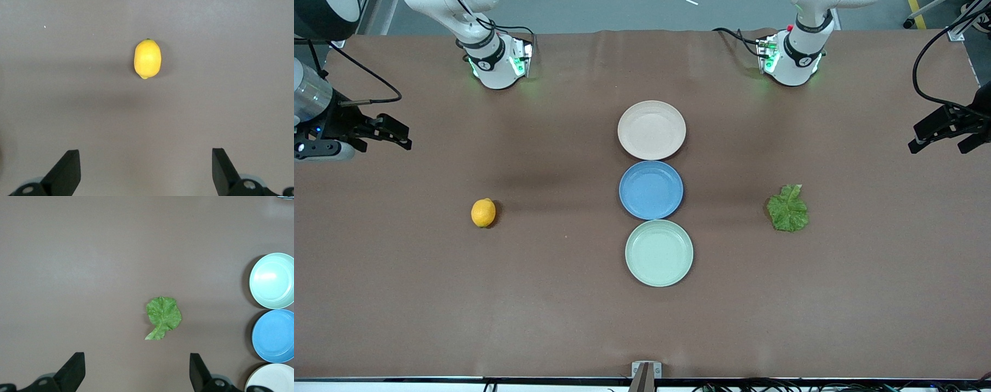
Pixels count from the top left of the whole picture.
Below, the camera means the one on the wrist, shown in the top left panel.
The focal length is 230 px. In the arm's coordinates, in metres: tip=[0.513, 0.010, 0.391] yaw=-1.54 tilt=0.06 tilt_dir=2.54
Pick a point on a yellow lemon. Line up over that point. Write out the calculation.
Yellow lemon: pixel (147, 59)
Going straight down, the gripper lands at: (160, 69)
Error right in the image ~ -0.025 m
Error up in the image ~ 0.035 m
Image right, in the arm's axes = (cos(yaw), sin(yaw)) = (cos(-1.54), sin(-1.54)) = (0.031, -1.000)
Image up, in the arm's axes = (-sin(yaw), cos(yaw)) = (1.000, 0.031)
Move = error right * image right + error up * image up = -0.025 * (0.031, -1.000) + 0.035 * (1.000, 0.031) = (0.034, 0.026) m
Goal = tip + move = (0.513, 0.010) + (0.034, 0.026) = (0.547, 0.036) m
Length of the move = sqrt(0.034**2 + 0.026**2) = 0.043 m
Lined up already (within 0.02 m)? 0.043 >= 0.02, so no
